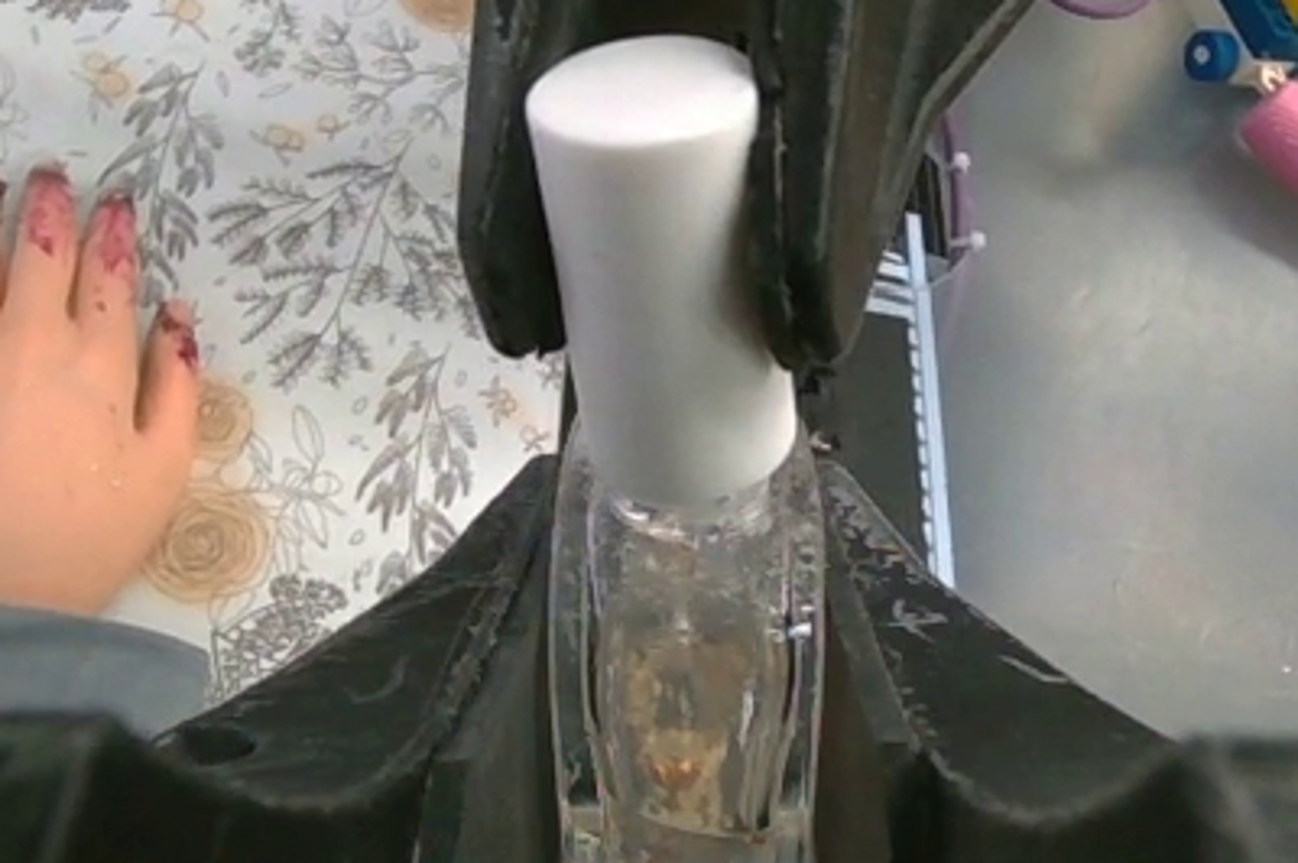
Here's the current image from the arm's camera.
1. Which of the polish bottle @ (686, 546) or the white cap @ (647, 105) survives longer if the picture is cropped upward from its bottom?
the white cap
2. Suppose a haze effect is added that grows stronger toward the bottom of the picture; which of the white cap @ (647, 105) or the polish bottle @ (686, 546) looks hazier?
the polish bottle
